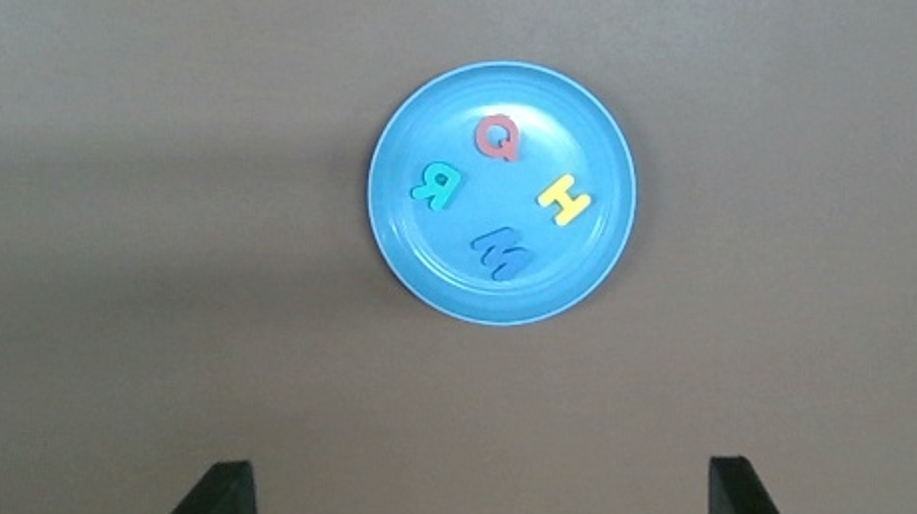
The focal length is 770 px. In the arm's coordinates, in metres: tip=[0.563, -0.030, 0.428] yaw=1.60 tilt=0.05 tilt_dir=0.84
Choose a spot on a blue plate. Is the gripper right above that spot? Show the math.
Blue plate: pixel (501, 194)
Spot straight below the gripper: (494, 182)
Gap right in the image ~ 0.005 m
Gap up in the image ~ -0.009 m
Image right, in the arm's axes = (cos(yaw), sin(yaw)) = (cos(1.60), sin(1.60)) = (-0.029, 1.000)
Image up, in the arm's axes = (-sin(yaw), cos(yaw)) = (-1.000, -0.029)
Move = gap right * image right + gap up * image up = 0.005 * (-0.029, 1.000) + (-0.009) * (-1.000, -0.029) = (0.009, 0.005) m
Target = tip + move = (0.563, -0.030) + (0.009, 0.005) = (0.572, -0.025) m
Distance to move = sqrt(0.009**2 + 0.005**2) = 0.010 m
Lined up (within 0.02 m)? 0.010 < 0.02, so yes
